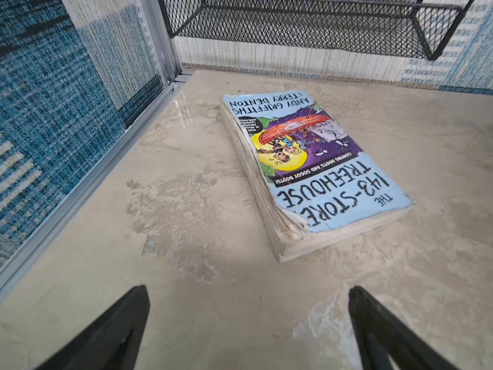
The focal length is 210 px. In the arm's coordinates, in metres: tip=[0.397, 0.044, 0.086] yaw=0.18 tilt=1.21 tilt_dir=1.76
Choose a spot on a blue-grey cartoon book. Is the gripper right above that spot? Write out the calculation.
Blue-grey cartoon book: pixel (324, 193)
Where the gripper would land: (246, 328)
Error right in the image ≈ 0.068 m
Error up in the image ≈ 0.085 m
Image right, in the arm's axes = (cos(yaw), sin(yaw)) = (cos(0.18), sin(0.18)) = (0.984, 0.179)
Image up, in the arm's axes = (-sin(yaw), cos(yaw)) = (-0.179, 0.984)
Move = error right × image right + error up × image up = 0.068 × (0.984, 0.179) + 0.085 × (-0.179, 0.984) = (0.052, 0.096) m
Target = tip + move = (0.397, 0.044) + (0.052, 0.096) = (0.449, 0.140) m
Distance to move = √(0.052² + 0.096²) = 0.109 m
Lined up (within 0.02 m)? 0.109 ≥ 0.02, so no
